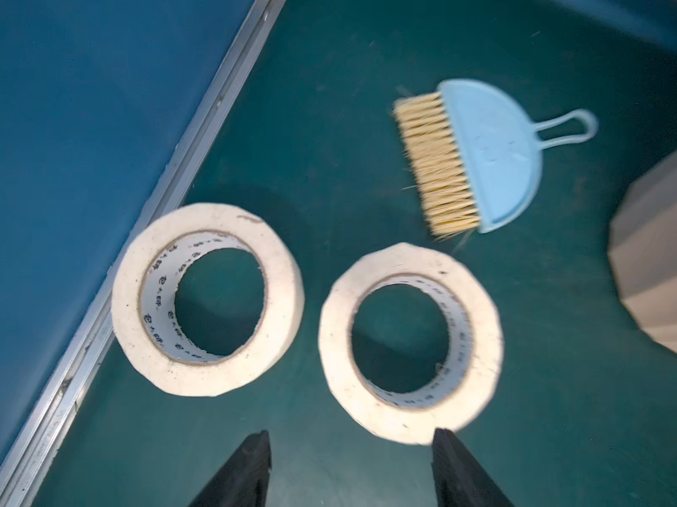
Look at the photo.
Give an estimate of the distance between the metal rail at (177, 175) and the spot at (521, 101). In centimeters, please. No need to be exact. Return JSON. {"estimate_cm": 30}
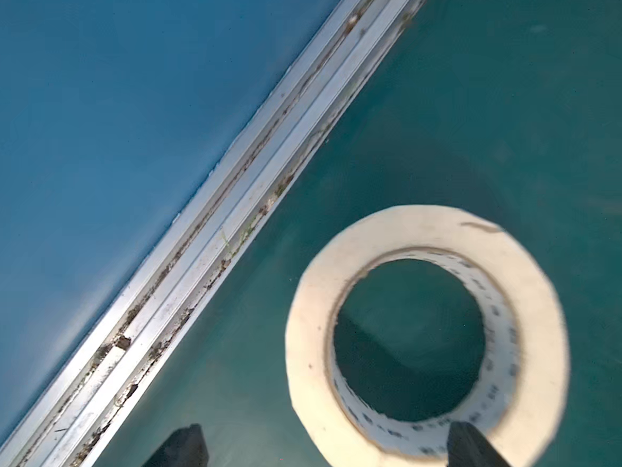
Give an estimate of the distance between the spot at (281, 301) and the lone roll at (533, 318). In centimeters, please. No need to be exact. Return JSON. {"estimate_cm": 12}
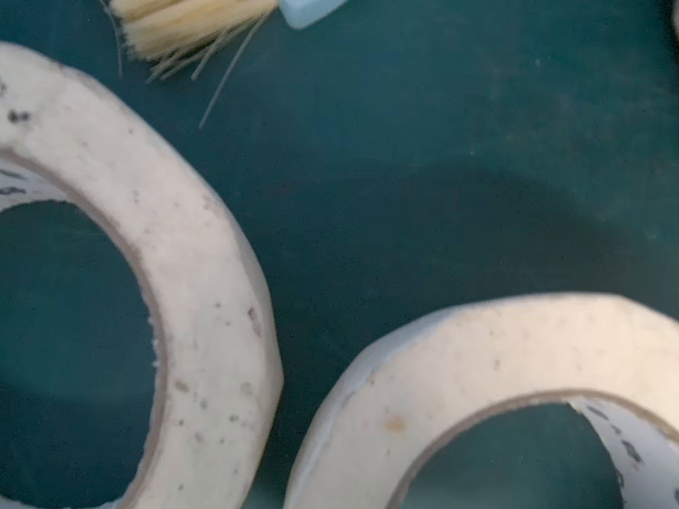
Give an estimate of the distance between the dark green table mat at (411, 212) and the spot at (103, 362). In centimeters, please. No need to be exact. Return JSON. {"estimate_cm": 9}
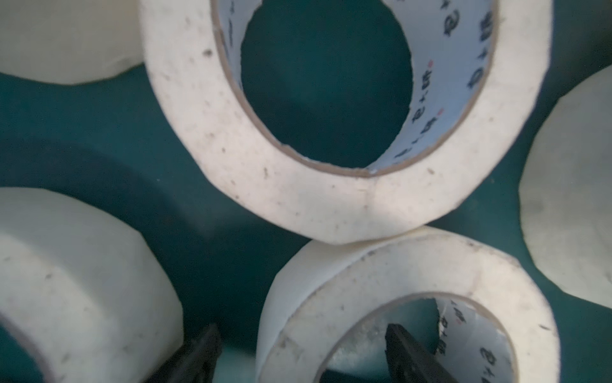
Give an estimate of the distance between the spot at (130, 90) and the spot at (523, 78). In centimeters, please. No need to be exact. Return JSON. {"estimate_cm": 13}
